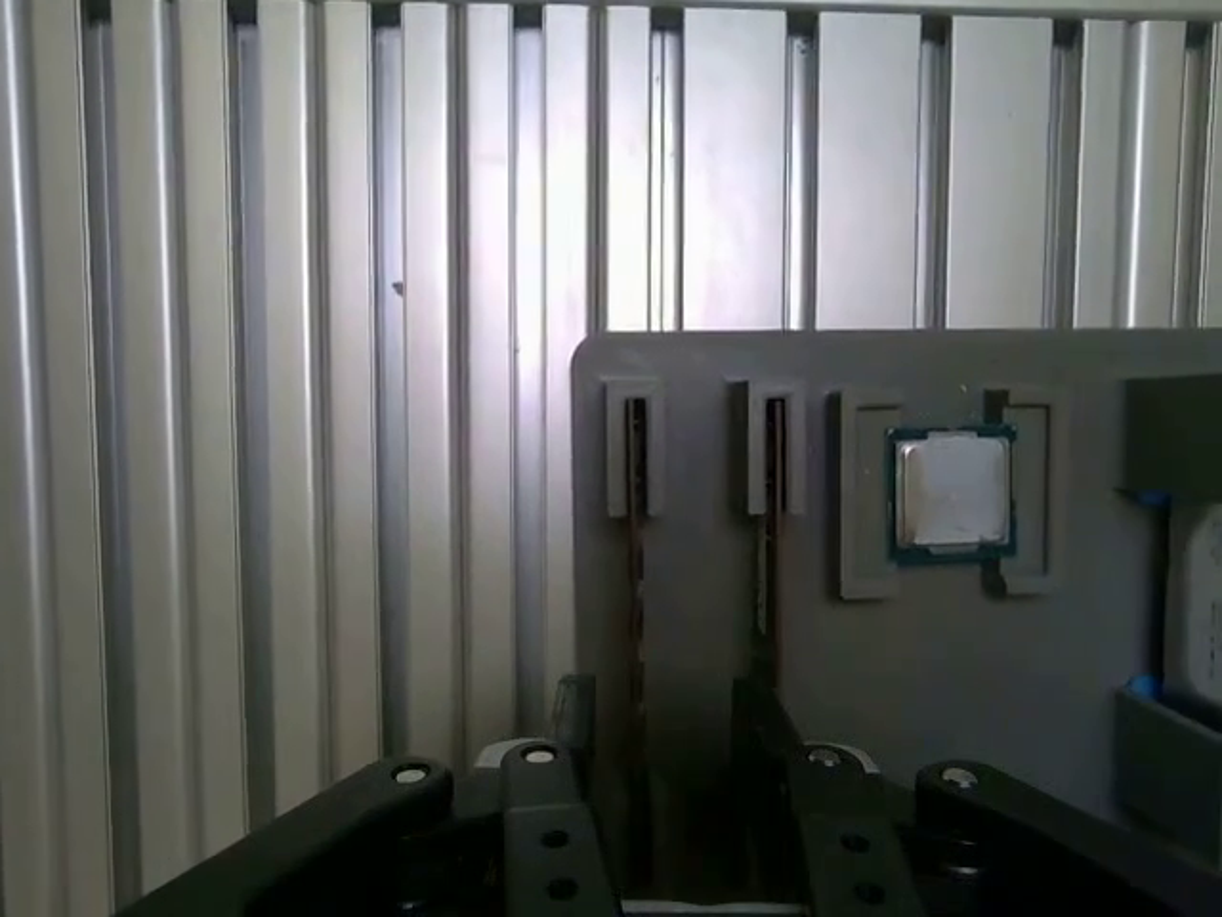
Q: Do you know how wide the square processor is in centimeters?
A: 3 cm
